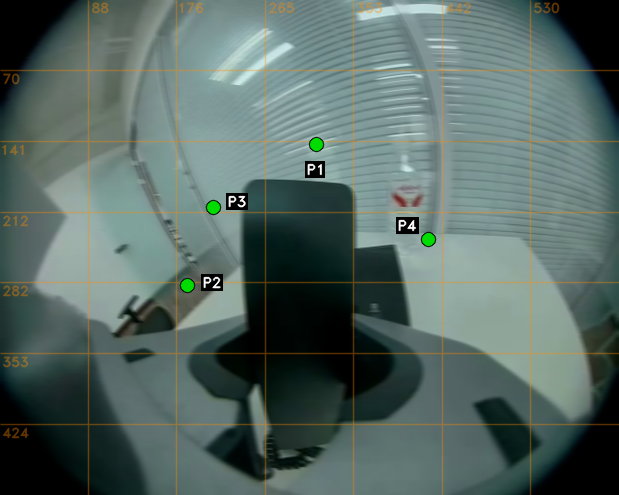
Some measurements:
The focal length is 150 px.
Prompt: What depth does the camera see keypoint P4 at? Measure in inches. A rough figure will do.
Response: 12

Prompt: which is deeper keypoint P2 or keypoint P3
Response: keypoint P2

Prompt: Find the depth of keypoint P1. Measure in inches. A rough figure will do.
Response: 14

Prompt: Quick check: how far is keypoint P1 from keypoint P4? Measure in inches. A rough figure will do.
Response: 15

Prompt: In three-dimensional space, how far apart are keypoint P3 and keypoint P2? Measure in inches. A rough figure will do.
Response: 80

